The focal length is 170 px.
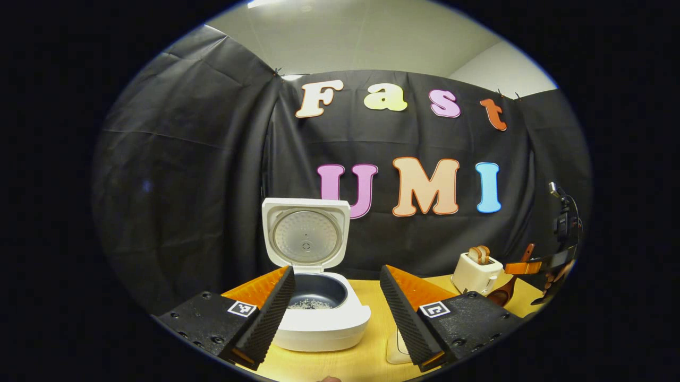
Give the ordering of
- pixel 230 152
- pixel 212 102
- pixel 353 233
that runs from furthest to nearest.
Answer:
pixel 353 233 → pixel 230 152 → pixel 212 102

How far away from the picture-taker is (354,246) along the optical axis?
30.70 inches

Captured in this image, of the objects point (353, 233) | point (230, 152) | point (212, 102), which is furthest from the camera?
point (353, 233)

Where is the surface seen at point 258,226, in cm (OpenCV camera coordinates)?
(-42.5, 20.0, 81.1)

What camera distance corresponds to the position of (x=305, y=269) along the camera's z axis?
0.479 meters

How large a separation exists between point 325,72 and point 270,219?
1.080 m

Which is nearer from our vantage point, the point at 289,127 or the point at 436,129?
the point at 436,129

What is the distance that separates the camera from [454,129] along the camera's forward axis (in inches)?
25.52

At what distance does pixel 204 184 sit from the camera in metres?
0.464

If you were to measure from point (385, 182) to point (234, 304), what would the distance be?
74.5cm

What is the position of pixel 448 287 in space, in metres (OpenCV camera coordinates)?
(0.436, 0.429, 0.474)

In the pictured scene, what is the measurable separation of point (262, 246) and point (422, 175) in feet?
2.961

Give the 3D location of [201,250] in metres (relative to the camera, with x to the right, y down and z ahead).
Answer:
(-0.492, 0.230, 0.425)

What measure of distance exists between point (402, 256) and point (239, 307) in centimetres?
80.6

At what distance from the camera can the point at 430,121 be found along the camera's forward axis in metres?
0.683

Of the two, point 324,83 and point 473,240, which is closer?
point 473,240

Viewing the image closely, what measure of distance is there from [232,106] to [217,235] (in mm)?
618

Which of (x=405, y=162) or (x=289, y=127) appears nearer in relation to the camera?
(x=405, y=162)

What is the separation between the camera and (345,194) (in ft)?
2.631

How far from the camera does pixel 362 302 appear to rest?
500 mm

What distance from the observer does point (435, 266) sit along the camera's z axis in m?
0.680

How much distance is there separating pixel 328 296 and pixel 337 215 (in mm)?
311

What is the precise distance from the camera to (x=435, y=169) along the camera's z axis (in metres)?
0.672
